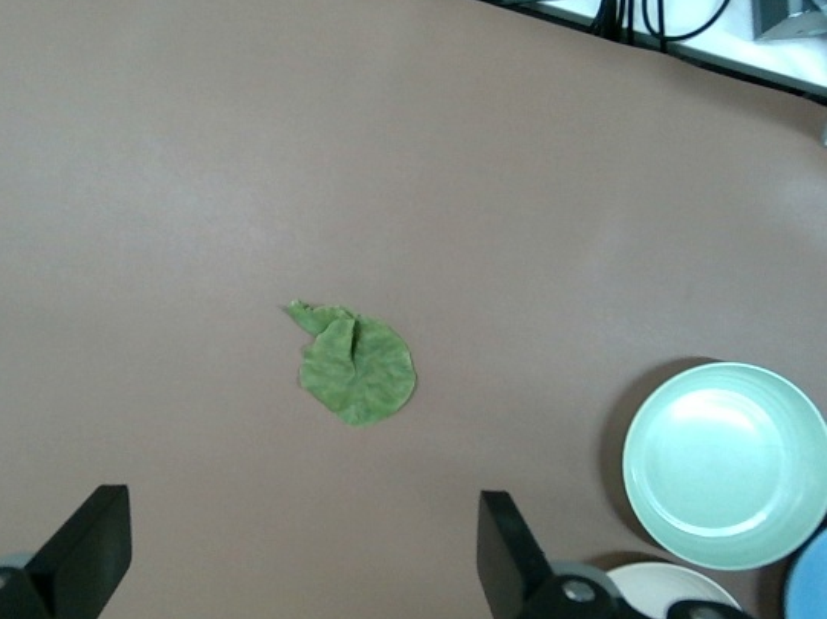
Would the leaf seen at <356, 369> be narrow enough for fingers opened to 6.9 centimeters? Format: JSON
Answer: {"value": false}
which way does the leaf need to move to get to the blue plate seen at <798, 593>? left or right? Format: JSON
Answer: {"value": "right"}
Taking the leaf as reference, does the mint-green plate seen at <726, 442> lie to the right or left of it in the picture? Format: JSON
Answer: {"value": "right"}
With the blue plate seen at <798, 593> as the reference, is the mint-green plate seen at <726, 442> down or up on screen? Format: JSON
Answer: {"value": "up"}
